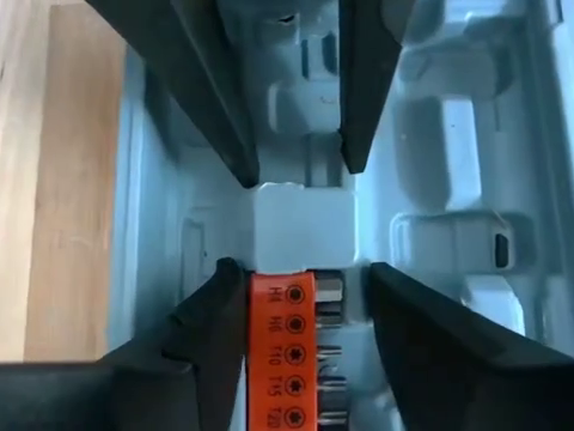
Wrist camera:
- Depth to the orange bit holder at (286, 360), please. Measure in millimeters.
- It's roughly 91 millimeters from the lens.
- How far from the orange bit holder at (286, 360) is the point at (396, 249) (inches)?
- It comes to 1.6 inches.
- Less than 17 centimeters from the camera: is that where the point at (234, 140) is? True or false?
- True.
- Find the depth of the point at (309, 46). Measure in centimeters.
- Depth: 10.6 centimeters.
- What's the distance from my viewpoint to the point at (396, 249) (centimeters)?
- The point at (396, 249) sits about 10.1 centimeters away.
